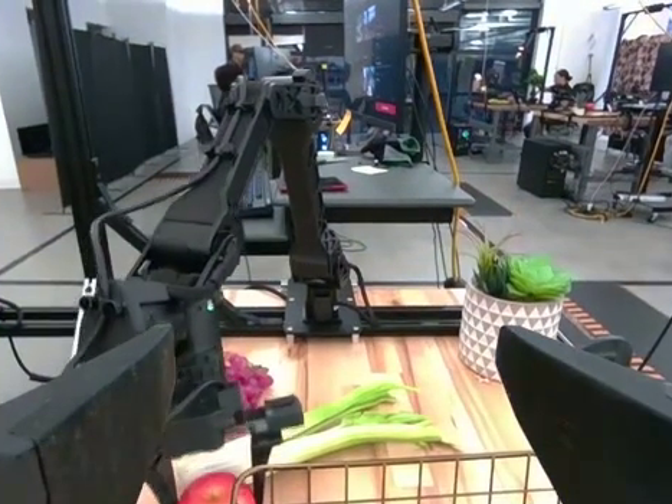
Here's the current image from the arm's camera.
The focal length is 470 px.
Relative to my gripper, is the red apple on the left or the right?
left
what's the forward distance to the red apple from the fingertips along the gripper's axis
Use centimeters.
21.0 cm
